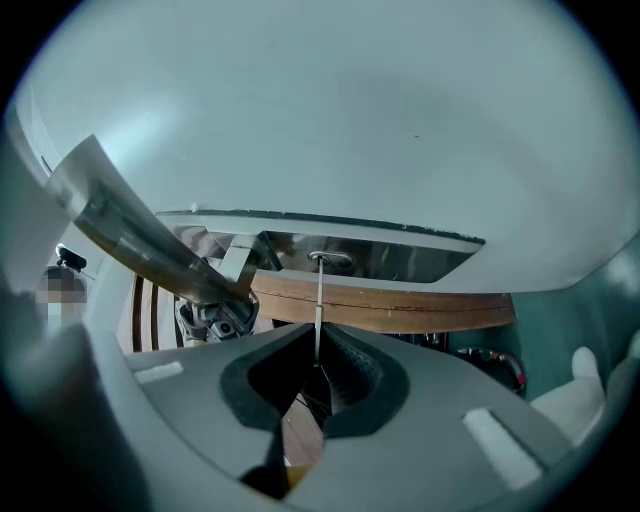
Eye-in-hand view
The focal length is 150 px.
Operator: Next: depth of the surface at (255, 307) minus depth of the surface at (344, 176). [meters] Roughly is fine.
Robot: Roughly 0.15m.
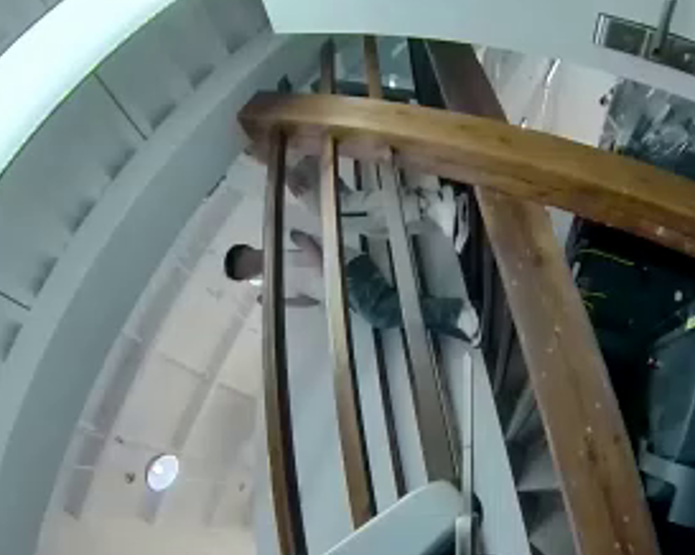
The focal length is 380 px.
Operator: Next: depth of the surface at (525, 207) minus depth of the surface at (680, 329). [meters] Roughly is fine.
Robot: Roughly 0.36m.
